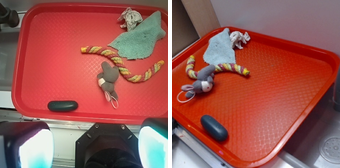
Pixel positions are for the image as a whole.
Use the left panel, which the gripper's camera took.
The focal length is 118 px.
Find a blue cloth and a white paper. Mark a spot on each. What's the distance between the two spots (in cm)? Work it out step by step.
Blue cloth: pixel (139, 42), depth ≈ 29.6 cm
White paper: pixel (129, 17), depth ≈ 27.8 cm
Difference across the image ≈ 6.4 cm
Depth difference = 29.6 − 27.8 = 1.8 cm
Distance = √(difference across the image² + depth difference²) = √(6.4² + 1.8²) = 6.6 cm
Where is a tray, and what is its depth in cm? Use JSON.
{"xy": [54, 46], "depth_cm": 32.6}
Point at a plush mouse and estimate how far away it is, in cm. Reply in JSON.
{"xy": [108, 78], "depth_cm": 28.3}
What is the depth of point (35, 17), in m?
0.34
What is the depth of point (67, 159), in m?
0.31
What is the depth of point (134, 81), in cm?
30.0
